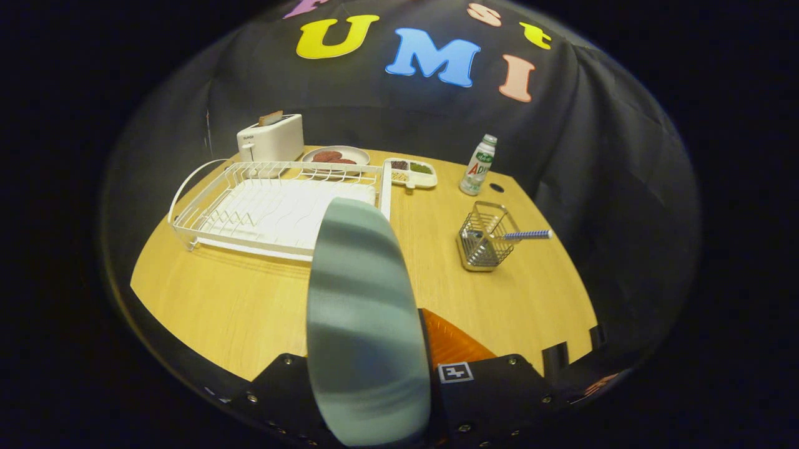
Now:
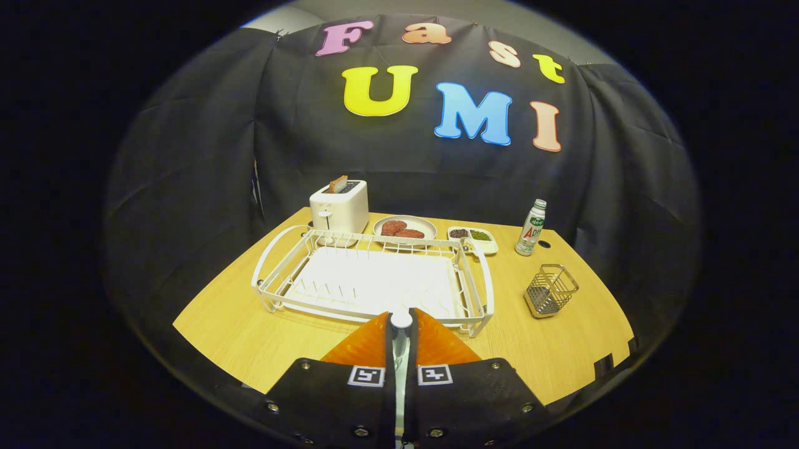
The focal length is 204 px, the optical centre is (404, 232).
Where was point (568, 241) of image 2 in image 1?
[528, 192]
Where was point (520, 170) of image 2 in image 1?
[481, 112]
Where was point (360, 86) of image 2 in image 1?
[315, 35]
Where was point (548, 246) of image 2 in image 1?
[501, 190]
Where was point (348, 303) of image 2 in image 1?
[255, 236]
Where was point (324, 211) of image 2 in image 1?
[247, 143]
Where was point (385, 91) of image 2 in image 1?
[339, 37]
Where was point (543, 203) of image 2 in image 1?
[493, 139]
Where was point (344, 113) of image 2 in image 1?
[294, 58]
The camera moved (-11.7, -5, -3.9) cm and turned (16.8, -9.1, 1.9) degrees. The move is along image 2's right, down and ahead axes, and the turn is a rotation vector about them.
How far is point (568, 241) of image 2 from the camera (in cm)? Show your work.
In image 1: (528, 192)
Lens distortion: too large to triangulate
Depth by eye ≈ 89.0 cm
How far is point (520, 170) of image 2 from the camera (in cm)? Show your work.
In image 1: (481, 112)
Lens distortion: too large to triangulate
Depth by eye ≈ 81.1 cm
